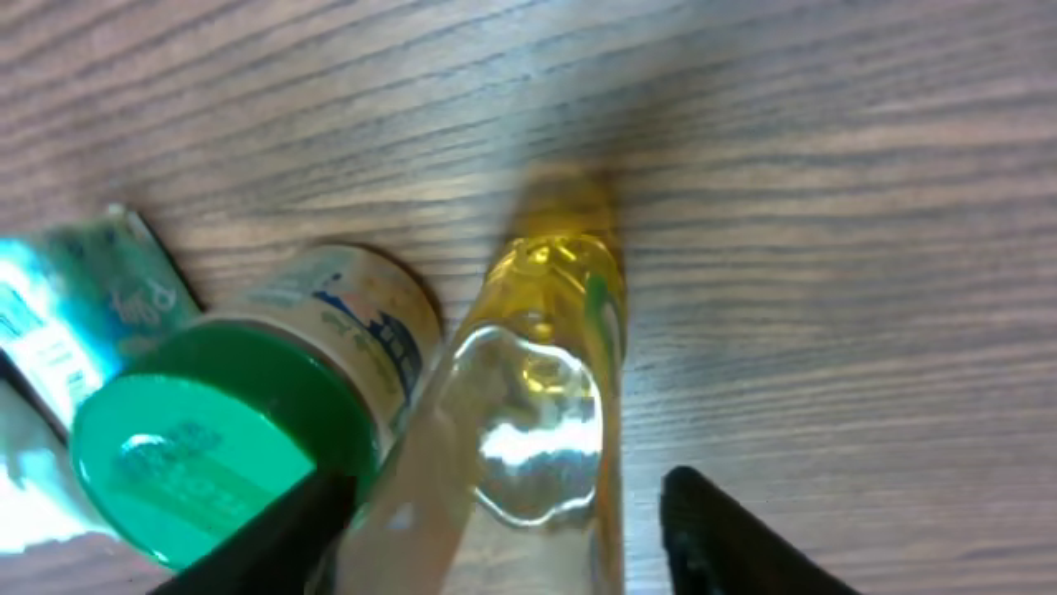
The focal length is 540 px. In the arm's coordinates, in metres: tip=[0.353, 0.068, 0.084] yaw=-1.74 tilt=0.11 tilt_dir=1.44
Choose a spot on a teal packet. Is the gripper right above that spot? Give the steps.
Teal packet: at (96, 299)
Going straight down, the gripper lands at: (556, 285)
Gap right in the picture ≈ -0.138 m
Gap up in the picture ≈ 0.002 m
Picture right, in the arm's axes = (cos(yaw), sin(yaw)) = (cos(-1.74), sin(-1.74)) = (-0.168, -0.986)
Picture up, in the arm's axes = (-sin(yaw), cos(yaw)) = (0.986, -0.168)
Move = gap right × picture right + gap up × picture up = -0.138 × (-0.168, -0.986) + 0.002 × (0.986, -0.168) = (0.025, 0.136) m
Target = tip + move = (0.353, 0.068) + (0.025, 0.136) = (0.378, 0.204) m
Length of the move = √(0.025² + 0.136²) = 0.138 m
Lined up (within 0.02 m)? 0.138 ≥ 0.02, so no
